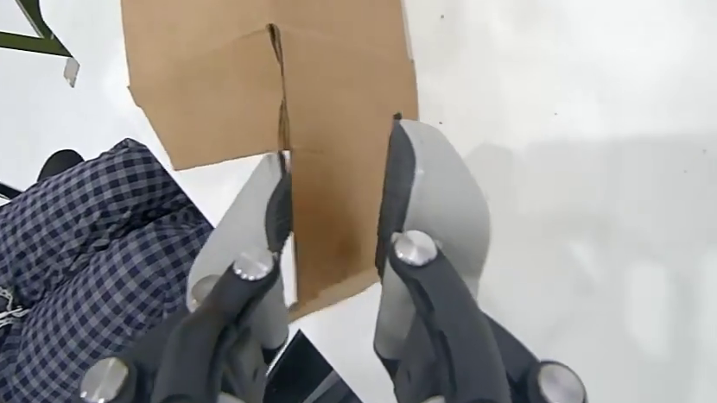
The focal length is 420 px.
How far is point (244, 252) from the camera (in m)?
0.09
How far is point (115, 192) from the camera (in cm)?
57.2
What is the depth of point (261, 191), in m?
0.11
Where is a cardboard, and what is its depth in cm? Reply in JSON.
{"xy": [267, 34], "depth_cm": 12.2}
